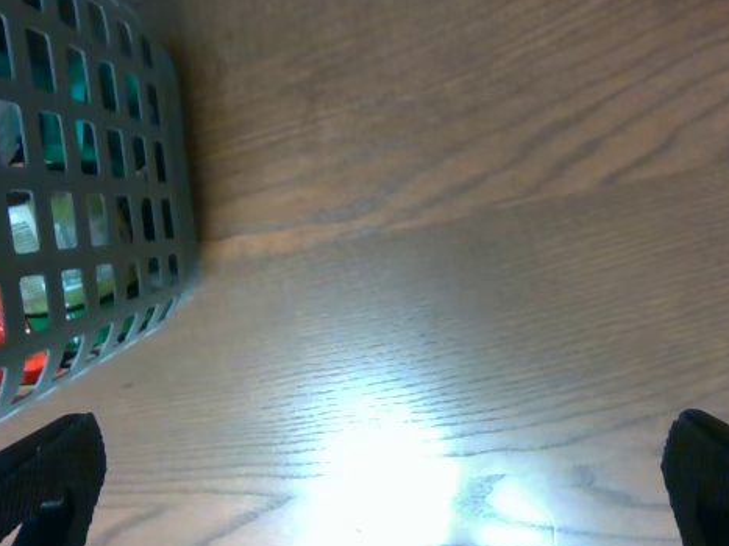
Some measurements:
What is the true 3D distance from pixel [355, 219] to pixel [174, 92] (inches)? Reply in plain English. distance from pixel [355, 219] to pixel [174, 92] is roughly 6.1 in
Tell me the distance between the camera and pixel [174, 92]. Give it in inches. Reply in plain English. In this image, the depth of pixel [174, 92] is roughly 14.0 in.
In this picture, how far from the camera is pixel [211, 49] (inches)? Reply in plain English. The depth of pixel [211, 49] is 14.2 in.
Which one is more distant from the lens: pixel [164, 379] or pixel [519, 138]? Reply in plain English. Between pixel [164, 379] and pixel [519, 138], the object deeper in the scene is pixel [164, 379].
Depth of pixel [306, 482] from the viewer (inches)? Reply in plain English. Pixel [306, 482] sits 15.2 in from the camera.
Guess how far pixel [288, 31] is from the lens. Give it in inches. Reply in plain English. The distance from the camera to pixel [288, 31] is 13.6 in.
